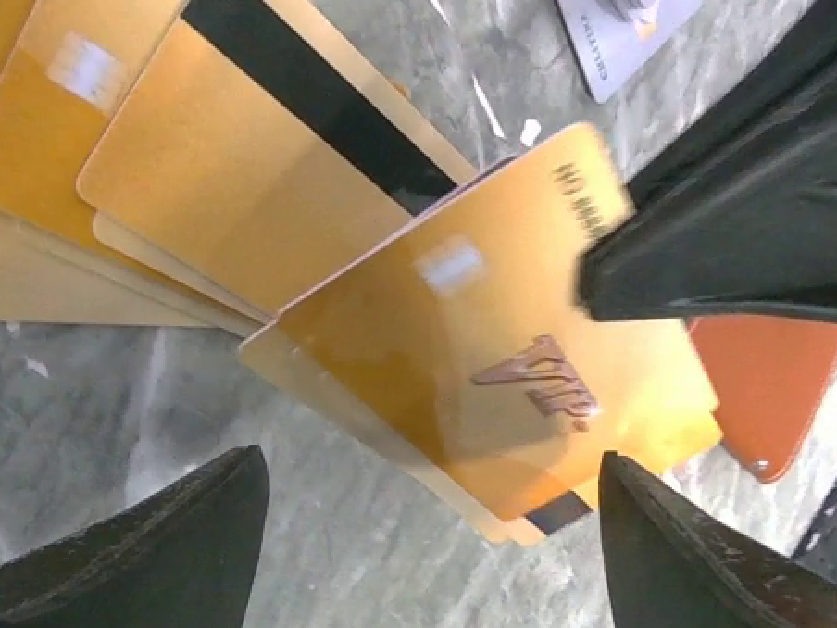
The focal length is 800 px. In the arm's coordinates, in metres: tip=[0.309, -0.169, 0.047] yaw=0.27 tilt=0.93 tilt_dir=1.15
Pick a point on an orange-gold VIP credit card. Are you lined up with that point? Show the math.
Orange-gold VIP credit card: at (515, 388)
Spot straight below the gripper: (429, 468)
Error right in the picture ≈ 0.009 m
Error up in the picture ≈ 0.017 m
Picture right, in the arm's axes = (cos(yaw), sin(yaw)) = (cos(0.27), sin(0.27)) = (0.964, 0.267)
Picture up, in the arm's axes = (-sin(yaw), cos(yaw)) = (-0.267, 0.964)
Move = error right × picture right + error up × picture up = 0.009 × (0.964, 0.267) + 0.017 × (-0.267, 0.964) = (0.004, 0.019) m
Goal = tip + move = (0.309, -0.169) + (0.004, 0.019) = (0.313, -0.150) m
Distance to move = √(0.004² + 0.019²) = 0.019 m
Lined up (within 0.02 m)? 0.019 < 0.02, so yes
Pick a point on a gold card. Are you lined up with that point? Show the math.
Gold card: at (265, 162)
Spot straight below the gripper: (429, 468)
Error right in the picture ≈ -0.016 m
Error up in the picture ≈ 0.056 m
Picture right, in the arm's axes = (cos(yaw), sin(yaw)) = (cos(0.27), sin(0.27)) = (0.964, 0.267)
Picture up, in the arm's axes = (-sin(yaw), cos(yaw)) = (-0.267, 0.964)
Move = error right × picture right + error up × picture up = -0.016 × (0.964, 0.267) + 0.056 × (-0.267, 0.964) = (-0.030, 0.050) m
Goal = tip + move = (0.309, -0.169) + (-0.030, 0.050) = (0.279, -0.119) m
Distance to move = √((-0.030)² + 0.050²) = 0.058 m
Lined up (within 0.02 m)? 0.058 ≥ 0.02, so no
